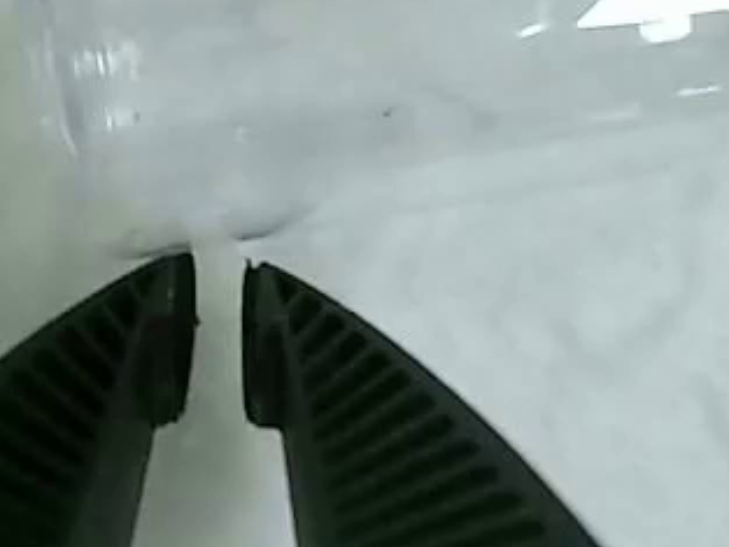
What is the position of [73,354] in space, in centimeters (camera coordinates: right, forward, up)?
(-3.3, 11.7, -0.9)

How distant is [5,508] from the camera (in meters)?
0.093

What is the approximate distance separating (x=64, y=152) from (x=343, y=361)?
0.058m

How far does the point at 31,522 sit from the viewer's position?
91 millimetres

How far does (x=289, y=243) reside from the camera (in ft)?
0.530

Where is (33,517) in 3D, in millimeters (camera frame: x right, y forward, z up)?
(-29, 92, -21)

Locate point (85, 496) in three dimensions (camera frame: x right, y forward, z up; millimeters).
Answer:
(-25, 95, -20)

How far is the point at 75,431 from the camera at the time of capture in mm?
105

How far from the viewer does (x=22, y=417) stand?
105mm

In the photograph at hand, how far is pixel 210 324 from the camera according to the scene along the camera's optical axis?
0.155 m

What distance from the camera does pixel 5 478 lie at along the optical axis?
0.316ft

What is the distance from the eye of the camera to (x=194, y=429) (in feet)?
0.508

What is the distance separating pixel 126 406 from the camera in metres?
0.110
